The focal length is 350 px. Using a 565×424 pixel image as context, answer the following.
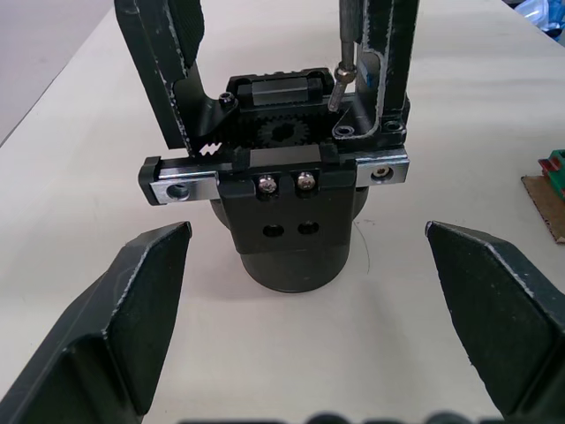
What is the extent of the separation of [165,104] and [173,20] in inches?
0.79

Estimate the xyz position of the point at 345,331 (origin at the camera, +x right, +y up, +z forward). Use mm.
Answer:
(23, -44, 125)

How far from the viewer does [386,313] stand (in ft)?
0.42

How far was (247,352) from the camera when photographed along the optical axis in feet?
0.41

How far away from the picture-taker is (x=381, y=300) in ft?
0.43

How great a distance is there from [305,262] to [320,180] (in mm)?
39

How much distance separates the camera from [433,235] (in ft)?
0.31

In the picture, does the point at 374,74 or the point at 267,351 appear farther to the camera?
the point at 267,351

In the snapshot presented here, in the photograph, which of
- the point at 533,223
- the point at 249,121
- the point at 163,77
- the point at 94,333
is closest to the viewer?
the point at 94,333

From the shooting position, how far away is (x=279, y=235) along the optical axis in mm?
101

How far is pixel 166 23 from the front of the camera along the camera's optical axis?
2.80 inches

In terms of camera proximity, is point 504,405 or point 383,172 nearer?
point 504,405

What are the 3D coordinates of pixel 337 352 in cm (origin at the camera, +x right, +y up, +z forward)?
(1.9, -5.0, 12.0)

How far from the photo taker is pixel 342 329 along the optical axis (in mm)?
125

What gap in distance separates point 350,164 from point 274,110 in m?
0.04

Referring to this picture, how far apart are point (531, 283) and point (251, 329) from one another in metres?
0.09

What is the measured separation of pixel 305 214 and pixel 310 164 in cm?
1.4

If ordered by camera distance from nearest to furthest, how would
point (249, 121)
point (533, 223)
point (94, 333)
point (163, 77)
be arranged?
point (94, 333), point (163, 77), point (249, 121), point (533, 223)

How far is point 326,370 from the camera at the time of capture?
0.12 meters

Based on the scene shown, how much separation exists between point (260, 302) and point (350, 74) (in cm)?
8.8

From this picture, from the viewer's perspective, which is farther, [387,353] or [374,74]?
[387,353]

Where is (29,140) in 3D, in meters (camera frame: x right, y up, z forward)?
(-0.171, 0.047, 0.236)

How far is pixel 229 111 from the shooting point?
0.354 ft
